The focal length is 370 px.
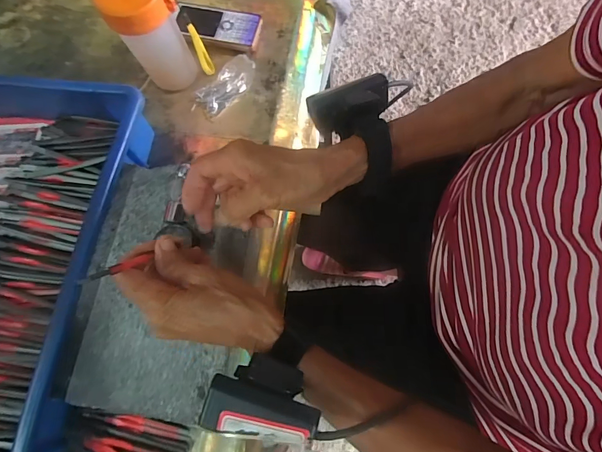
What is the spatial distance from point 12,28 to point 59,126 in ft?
0.726

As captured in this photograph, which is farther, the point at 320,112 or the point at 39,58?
the point at 39,58

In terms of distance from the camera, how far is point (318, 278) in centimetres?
95.5

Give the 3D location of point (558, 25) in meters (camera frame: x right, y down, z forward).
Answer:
(0.801, -0.622, 1.083)

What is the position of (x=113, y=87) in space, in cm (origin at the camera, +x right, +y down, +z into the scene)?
(-20.2, -15.1, 41.3)

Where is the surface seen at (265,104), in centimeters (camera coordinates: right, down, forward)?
(-4.5, -15.8, 48.1)

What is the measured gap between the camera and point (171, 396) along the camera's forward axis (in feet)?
1.090

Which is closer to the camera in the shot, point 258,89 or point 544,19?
point 258,89

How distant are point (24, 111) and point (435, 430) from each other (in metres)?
0.554

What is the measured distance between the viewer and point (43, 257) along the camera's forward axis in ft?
1.308

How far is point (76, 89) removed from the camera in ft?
1.365

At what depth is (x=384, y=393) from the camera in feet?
0.866

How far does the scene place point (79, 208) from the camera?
412 millimetres

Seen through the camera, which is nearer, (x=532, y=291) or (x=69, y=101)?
(x=532, y=291)

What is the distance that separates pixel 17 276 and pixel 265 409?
314 mm

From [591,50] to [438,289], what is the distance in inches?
8.55

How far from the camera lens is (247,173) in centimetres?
28.2

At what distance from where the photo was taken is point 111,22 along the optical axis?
0.377 meters

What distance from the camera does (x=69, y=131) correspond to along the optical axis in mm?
456

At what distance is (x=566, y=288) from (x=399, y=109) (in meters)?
0.960

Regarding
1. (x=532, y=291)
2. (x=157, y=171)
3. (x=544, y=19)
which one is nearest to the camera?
(x=532, y=291)

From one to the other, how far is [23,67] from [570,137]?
25.31 inches

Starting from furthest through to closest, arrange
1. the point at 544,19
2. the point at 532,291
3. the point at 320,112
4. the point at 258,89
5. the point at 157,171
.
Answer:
the point at 544,19
the point at 258,89
the point at 157,171
the point at 320,112
the point at 532,291
